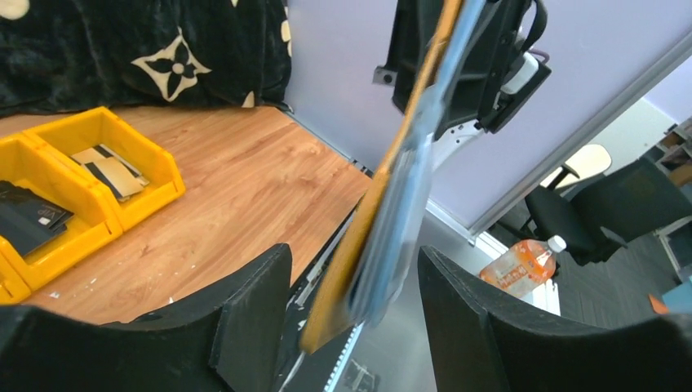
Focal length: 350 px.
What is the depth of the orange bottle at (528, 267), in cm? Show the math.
Actual size ≈ 9.2 cm
Edges: (512, 247), (541, 283)
Apparent size = √((541 − 512)² + (283 − 247)²) = 46 px
Depth = focal length × actual size / apparent size = 350 × 9.2 / 46 = 70.0 cm
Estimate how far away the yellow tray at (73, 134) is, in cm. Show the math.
Actual size ≈ 18.4 cm
Edges: (70, 117), (161, 206)
Apparent size = √((161 − 70)² + (206 − 117)²) = 127 px
Depth = focal length × actual size / apparent size = 350 × 18.4 / 127 = 50.7 cm
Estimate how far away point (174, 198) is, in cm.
57.4
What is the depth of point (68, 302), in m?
0.437
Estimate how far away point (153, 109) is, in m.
0.711
